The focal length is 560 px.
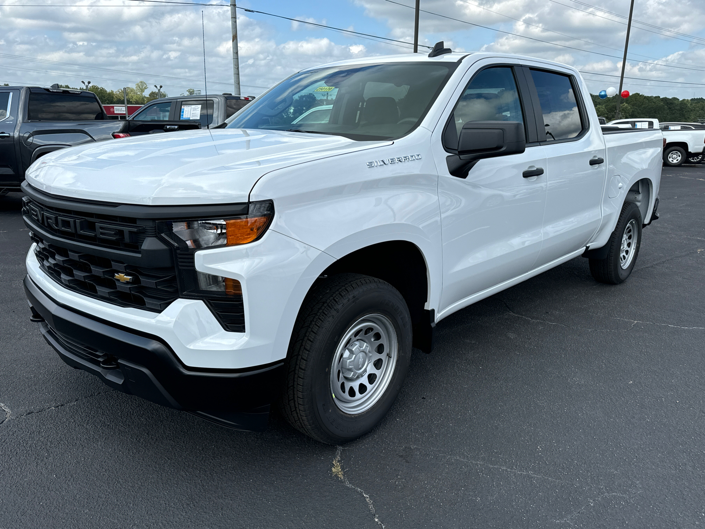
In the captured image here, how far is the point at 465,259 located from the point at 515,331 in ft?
4.49

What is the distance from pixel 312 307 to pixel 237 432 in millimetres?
921

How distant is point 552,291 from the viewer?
5.25m

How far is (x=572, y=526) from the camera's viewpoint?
87.2 inches

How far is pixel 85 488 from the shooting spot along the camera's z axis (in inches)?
94.7

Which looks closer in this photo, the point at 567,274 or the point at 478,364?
the point at 478,364

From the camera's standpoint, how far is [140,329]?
2.17 m

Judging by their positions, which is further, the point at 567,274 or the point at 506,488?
the point at 567,274

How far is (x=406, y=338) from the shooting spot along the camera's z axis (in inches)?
114

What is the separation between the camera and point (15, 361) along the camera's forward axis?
360cm

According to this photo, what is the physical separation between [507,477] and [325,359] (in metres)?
0.99

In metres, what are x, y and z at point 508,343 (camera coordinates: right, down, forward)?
(1.13, 0.57, 4.03)

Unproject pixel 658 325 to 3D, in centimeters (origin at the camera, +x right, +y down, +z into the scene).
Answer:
(243, 48, 441)

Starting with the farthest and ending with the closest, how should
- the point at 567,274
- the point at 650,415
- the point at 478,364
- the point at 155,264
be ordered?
the point at 567,274, the point at 478,364, the point at 650,415, the point at 155,264

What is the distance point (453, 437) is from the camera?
9.31ft

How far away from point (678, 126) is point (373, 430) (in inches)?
883

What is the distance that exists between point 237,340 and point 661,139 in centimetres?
511

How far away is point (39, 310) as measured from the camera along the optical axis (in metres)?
2.69

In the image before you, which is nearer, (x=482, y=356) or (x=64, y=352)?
(x=64, y=352)

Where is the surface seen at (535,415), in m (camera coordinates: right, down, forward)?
(1.00, 0.83, 3.05)

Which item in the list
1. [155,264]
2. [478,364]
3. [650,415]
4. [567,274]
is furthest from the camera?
[567,274]

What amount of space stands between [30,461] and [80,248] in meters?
1.07

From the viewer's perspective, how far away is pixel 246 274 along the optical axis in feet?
6.73
